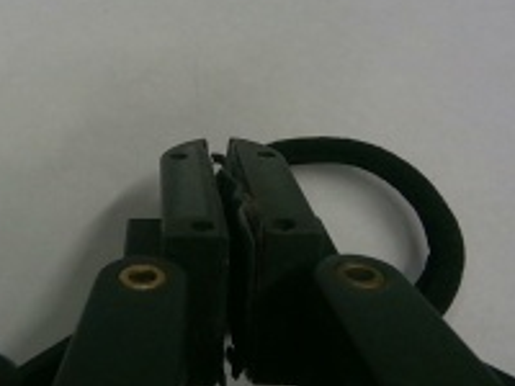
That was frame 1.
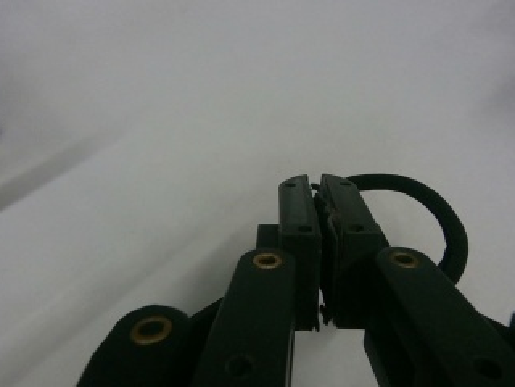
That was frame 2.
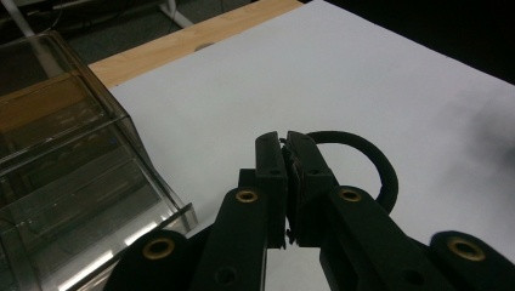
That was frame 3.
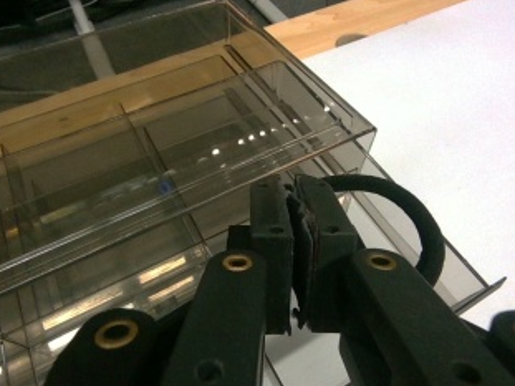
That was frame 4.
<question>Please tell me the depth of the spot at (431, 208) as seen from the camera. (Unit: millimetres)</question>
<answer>252 mm</answer>
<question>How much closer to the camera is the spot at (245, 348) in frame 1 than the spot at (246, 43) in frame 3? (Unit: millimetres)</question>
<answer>320 mm</answer>
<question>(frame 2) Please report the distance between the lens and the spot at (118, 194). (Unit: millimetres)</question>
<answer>165 mm</answer>
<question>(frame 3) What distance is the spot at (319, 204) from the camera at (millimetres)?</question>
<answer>79 mm</answer>
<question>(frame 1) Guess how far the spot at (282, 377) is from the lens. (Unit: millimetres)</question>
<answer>83 mm</answer>
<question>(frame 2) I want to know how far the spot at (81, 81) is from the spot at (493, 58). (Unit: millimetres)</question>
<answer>261 mm</answer>
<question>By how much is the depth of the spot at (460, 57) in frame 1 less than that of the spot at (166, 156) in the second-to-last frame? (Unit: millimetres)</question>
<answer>116 mm</answer>
